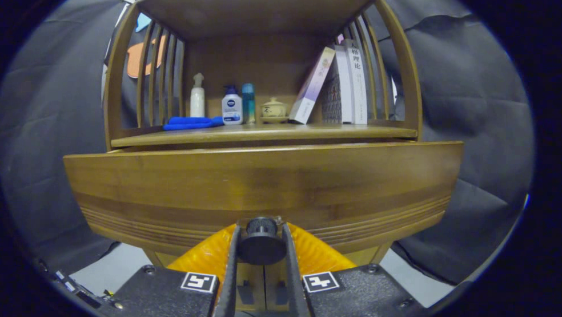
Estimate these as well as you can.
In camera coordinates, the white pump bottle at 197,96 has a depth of 19.0 inches.
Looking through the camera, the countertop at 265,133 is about 9.5 inches away.
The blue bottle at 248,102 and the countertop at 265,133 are 12.8 inches apart.
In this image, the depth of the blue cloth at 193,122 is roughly 16.3 inches.
